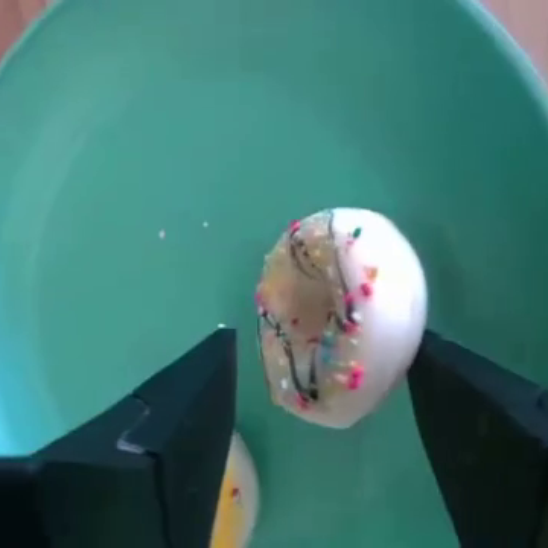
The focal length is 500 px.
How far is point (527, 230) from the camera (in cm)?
10.5
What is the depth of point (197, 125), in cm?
15.6
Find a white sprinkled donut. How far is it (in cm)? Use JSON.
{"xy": [340, 297], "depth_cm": 9.2}
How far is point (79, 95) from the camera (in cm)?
16.5
